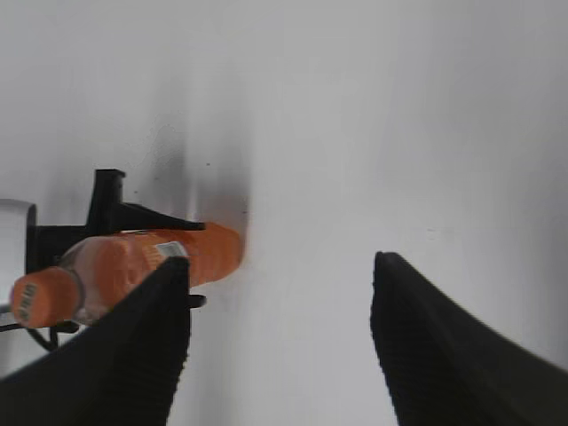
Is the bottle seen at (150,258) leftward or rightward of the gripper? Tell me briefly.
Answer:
With respect to the fingers, the bottle seen at (150,258) is located on the left.
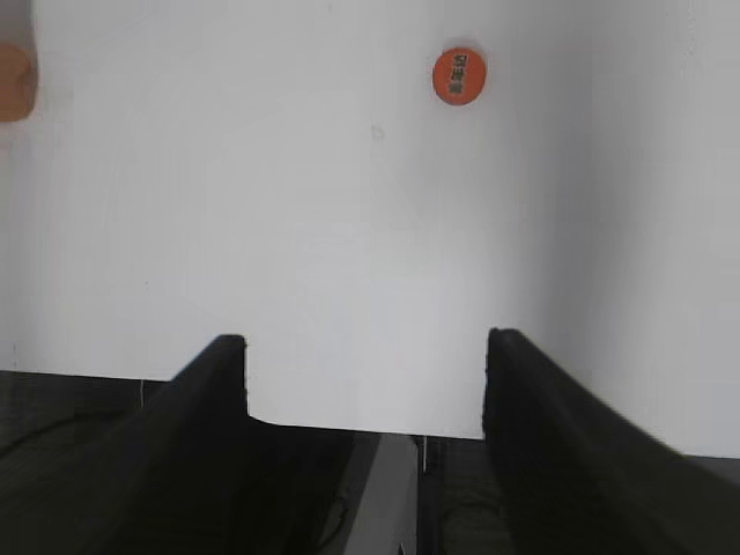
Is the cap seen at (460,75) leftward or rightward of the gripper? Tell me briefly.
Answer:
With respect to the fingers, the cap seen at (460,75) is located on the right.
